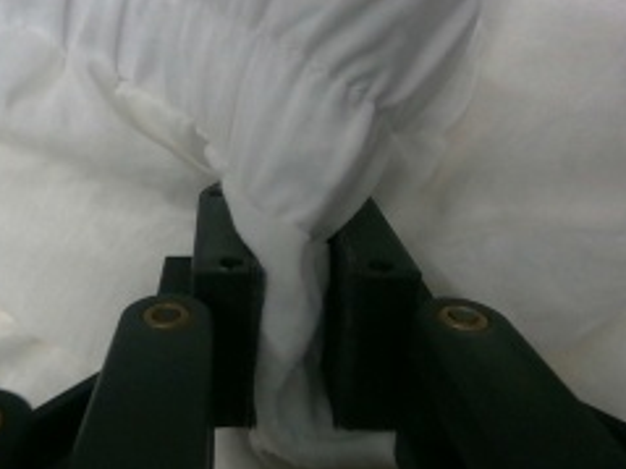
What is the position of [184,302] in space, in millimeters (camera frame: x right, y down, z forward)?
(-16, 8, 70)

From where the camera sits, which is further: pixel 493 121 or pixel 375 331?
pixel 493 121

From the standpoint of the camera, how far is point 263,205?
8.4 centimetres

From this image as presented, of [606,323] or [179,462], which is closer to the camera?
[179,462]

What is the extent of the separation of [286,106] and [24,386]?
0.268ft

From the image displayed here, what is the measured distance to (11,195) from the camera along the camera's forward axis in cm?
12.5

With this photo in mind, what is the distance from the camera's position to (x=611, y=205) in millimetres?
118

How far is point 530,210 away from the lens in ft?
0.397

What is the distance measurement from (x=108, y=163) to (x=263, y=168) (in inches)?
1.88

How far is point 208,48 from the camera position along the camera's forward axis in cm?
9.1

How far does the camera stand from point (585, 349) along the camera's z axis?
4.54 inches

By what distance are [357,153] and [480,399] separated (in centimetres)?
3.8

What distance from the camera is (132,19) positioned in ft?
0.327

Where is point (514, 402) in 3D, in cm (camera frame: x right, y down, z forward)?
(2.0, 1.6, 6.1)

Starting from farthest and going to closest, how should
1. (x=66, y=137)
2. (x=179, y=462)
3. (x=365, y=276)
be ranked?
(x=66, y=137) > (x=365, y=276) > (x=179, y=462)

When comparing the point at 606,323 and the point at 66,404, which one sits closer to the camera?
the point at 66,404

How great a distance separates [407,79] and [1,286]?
0.100 meters

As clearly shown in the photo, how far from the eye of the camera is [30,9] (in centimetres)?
11.1

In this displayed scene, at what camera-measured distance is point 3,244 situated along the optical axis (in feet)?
0.404

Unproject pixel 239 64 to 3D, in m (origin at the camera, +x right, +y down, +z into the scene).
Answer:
(-0.012, -0.027, 0.087)

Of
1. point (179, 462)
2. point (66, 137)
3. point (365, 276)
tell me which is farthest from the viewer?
point (66, 137)

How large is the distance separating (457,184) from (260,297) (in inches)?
2.48

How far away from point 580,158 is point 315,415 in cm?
7.5
